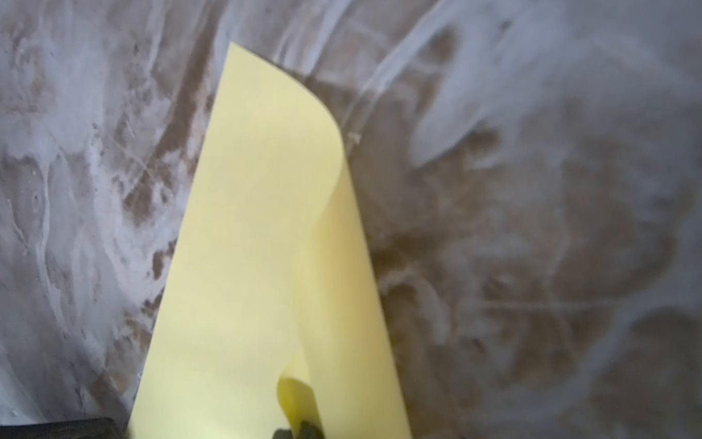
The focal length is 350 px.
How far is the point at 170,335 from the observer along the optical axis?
4.09 inches

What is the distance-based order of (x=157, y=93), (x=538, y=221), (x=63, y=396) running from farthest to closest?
(x=63, y=396)
(x=157, y=93)
(x=538, y=221)

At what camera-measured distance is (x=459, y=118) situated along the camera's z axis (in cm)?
6.6

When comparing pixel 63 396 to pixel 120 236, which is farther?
pixel 63 396

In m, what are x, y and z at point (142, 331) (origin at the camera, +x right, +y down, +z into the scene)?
(-0.073, 0.037, 0.110)

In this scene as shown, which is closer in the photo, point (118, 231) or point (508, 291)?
point (508, 291)

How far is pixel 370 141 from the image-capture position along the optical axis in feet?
0.236

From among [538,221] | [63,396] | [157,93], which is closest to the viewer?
[538,221]

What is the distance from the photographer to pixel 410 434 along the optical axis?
0.080 meters

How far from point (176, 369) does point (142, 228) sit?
46 mm

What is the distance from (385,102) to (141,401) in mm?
131

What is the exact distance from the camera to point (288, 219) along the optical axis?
8.1cm

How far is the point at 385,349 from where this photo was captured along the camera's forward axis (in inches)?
3.04

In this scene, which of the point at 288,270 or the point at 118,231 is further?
the point at 118,231

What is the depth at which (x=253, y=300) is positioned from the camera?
0.290 feet

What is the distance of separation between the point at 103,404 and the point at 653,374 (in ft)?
0.573

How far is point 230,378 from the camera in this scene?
0.319 feet

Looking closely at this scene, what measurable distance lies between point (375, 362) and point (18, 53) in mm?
145

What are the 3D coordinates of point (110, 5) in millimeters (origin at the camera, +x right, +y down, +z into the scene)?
(-65, -53, 88)

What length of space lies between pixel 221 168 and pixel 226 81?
0.062ft

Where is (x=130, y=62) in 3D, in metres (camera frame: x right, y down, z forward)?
(-0.060, -0.040, 0.089)

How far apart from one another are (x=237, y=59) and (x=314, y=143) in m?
0.026

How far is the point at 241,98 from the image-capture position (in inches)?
3.13
